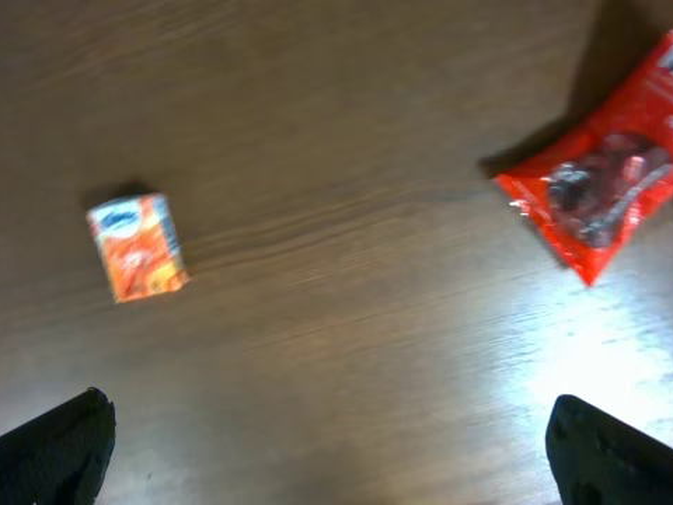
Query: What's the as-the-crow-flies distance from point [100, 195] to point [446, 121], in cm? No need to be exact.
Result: About 27 centimetres apart.
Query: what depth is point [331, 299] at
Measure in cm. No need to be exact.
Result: The depth is 37 centimetres.
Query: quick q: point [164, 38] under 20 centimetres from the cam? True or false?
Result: False
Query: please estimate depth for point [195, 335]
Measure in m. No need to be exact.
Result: Around 0.38 metres.
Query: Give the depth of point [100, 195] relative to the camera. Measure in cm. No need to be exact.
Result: It's roughly 35 centimetres from the lens.
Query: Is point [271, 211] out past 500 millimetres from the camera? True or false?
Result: False
